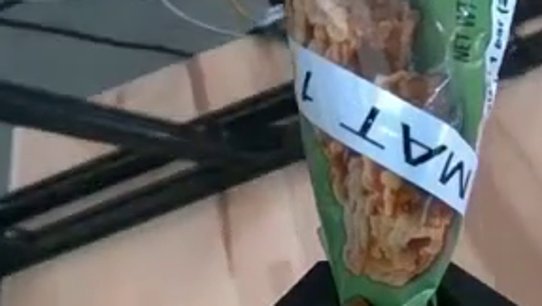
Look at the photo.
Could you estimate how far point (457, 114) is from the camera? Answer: 8.0 cm
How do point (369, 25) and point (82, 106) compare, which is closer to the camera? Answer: Point (369, 25)
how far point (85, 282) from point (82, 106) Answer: 14.4 cm
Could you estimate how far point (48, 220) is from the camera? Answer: 53.7 cm
